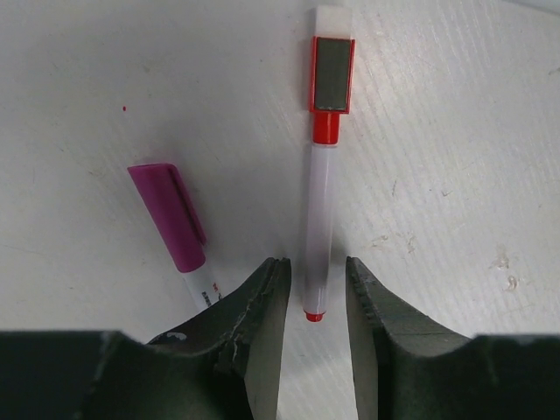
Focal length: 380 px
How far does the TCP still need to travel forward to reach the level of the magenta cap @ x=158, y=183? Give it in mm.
Estimated 9 mm.
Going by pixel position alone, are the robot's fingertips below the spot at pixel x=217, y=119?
Yes.
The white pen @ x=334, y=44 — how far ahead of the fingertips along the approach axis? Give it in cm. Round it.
Roughly 3 cm.
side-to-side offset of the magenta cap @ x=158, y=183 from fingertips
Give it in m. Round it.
About 0.05 m to the left.
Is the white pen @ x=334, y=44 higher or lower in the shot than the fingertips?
The white pen @ x=334, y=44 is higher in the shot.
